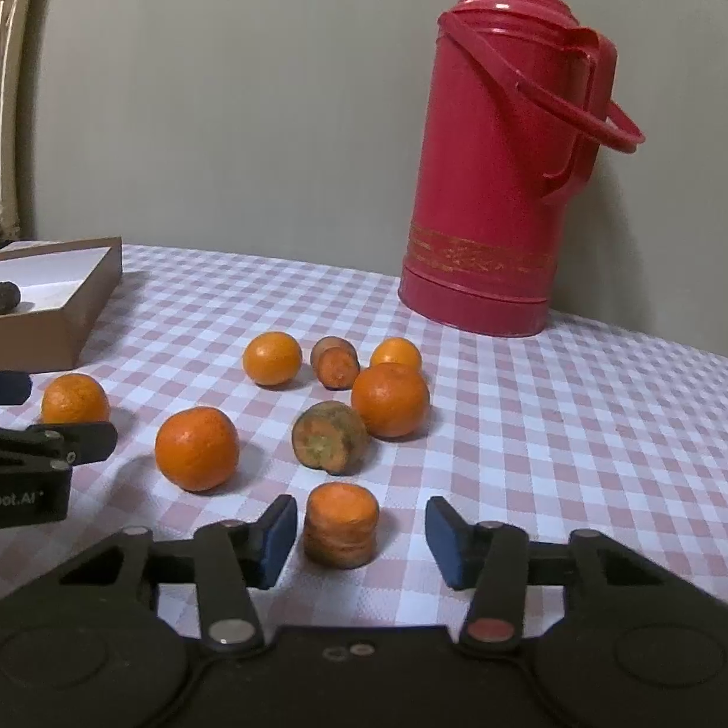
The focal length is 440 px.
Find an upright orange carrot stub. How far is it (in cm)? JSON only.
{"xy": [341, 523], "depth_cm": 15.7}
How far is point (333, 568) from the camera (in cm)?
16.3
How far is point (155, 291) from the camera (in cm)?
39.0
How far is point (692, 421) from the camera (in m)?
0.29
